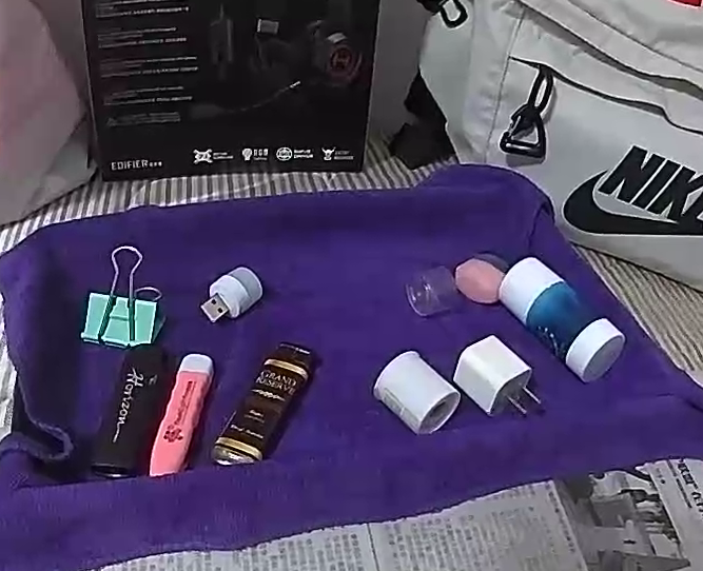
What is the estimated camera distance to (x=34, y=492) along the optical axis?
0.723ft

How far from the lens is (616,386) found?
1.126ft

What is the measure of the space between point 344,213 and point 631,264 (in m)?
0.228

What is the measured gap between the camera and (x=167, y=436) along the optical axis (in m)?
0.276

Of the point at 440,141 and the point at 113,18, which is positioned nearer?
the point at 113,18

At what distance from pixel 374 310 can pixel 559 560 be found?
177mm

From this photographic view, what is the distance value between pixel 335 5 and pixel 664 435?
34.8 cm

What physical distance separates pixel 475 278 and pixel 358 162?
17.7cm

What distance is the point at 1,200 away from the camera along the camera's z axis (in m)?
0.411

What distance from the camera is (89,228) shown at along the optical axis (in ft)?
1.223

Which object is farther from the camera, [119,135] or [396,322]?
[119,135]

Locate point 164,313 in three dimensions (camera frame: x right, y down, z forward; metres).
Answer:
(-0.106, 0.014, 0.359)

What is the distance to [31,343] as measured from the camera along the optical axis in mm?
292

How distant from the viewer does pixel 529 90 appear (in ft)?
1.405

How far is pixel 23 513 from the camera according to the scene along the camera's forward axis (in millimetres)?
217

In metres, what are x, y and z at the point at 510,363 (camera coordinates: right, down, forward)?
(0.080, 0.037, 0.317)

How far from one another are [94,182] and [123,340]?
20.7 cm

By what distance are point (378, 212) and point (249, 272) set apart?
10.7cm

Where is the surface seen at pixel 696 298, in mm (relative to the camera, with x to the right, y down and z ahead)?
(267, -3, 453)

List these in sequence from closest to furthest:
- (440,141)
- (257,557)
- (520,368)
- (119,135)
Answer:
(257,557) → (520,368) → (119,135) → (440,141)

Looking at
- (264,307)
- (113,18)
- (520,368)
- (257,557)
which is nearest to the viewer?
(257,557)

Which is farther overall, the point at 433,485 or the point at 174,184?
the point at 174,184

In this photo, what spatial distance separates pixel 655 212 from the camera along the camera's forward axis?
42.8 cm
